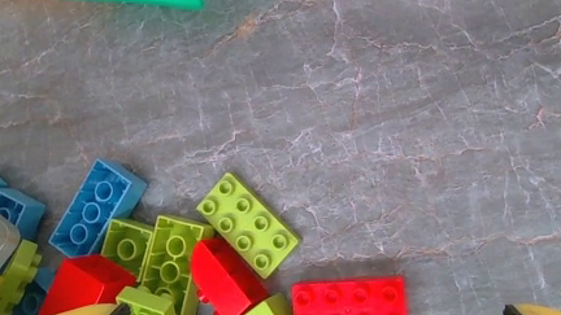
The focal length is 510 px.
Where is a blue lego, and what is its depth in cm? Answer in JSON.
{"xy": [109, 193], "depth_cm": 33.6}
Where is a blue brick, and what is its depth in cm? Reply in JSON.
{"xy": [17, 206], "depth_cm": 35.0}
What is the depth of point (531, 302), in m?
0.277
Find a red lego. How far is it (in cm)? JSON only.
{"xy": [349, 309], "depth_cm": 28.2}
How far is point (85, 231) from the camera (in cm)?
33.4
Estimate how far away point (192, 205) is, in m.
0.334
